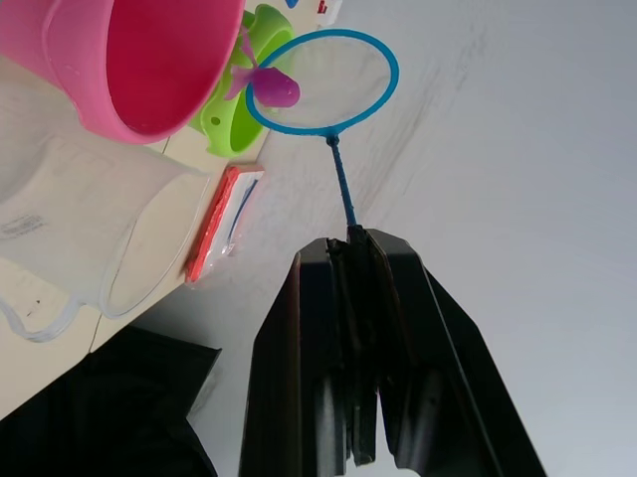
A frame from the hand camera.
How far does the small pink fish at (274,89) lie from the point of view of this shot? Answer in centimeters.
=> 20.1 centimeters
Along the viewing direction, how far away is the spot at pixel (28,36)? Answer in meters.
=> 0.125 meters
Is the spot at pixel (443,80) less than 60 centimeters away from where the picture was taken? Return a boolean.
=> false
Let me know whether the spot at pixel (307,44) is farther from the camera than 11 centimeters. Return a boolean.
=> true
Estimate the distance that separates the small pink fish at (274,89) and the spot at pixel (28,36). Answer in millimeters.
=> 104 millimeters
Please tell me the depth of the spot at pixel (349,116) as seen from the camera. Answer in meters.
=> 0.187 meters
